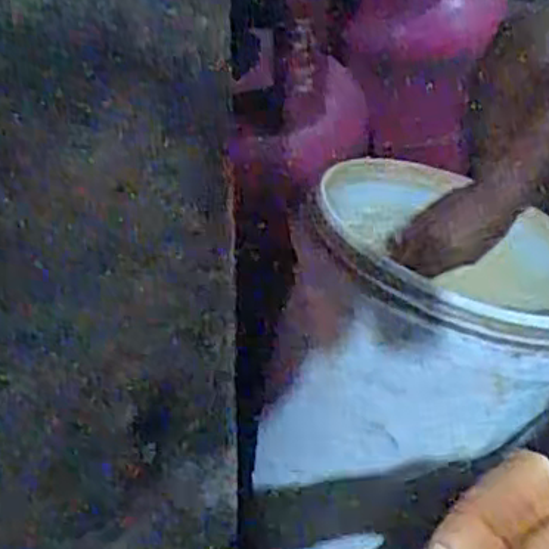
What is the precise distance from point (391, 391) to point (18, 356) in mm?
367

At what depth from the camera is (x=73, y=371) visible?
0.603m

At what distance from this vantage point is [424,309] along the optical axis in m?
0.755

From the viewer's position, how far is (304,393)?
0.848 m

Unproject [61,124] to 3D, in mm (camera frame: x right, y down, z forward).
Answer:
(-96, -68, 411)

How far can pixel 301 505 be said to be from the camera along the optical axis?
0.896m

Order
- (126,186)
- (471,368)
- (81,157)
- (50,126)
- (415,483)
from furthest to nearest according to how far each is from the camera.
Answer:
(415,483) → (471,368) → (126,186) → (81,157) → (50,126)

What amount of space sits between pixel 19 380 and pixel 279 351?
1.059 ft

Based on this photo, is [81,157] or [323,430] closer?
[81,157]

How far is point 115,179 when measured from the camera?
1.680 feet

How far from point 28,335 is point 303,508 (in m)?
0.429

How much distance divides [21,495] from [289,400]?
31.1 centimetres

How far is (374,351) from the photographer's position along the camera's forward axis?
0.801m

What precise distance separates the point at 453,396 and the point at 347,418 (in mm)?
106

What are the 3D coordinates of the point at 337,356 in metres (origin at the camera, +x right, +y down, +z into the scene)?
(0.057, 0.074, 0.818)

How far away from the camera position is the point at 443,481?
0.834 meters

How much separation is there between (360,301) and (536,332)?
0.494 feet

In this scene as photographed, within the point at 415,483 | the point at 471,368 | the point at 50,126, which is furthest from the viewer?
the point at 415,483

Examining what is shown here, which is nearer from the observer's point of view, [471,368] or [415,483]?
[471,368]

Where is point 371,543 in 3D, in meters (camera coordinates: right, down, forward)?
(0.094, 0.261, 0.880)

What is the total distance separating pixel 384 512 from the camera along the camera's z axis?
865 millimetres

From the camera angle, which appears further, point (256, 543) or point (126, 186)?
point (256, 543)

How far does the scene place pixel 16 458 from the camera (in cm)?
60.1
